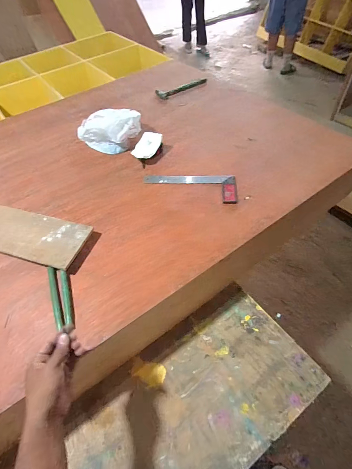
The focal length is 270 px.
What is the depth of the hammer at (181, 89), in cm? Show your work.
Opposite edges: (155, 94), (206, 82)
Physical size parallel to the image plane ≈ 25.3 cm
Size in pixels = √((206 − 155)² + (94 − 82)²) = 52 px
Depth = focal length × physical size ÷ size in pixels = 270 × 25.3 ÷ 52 = 131.4 cm
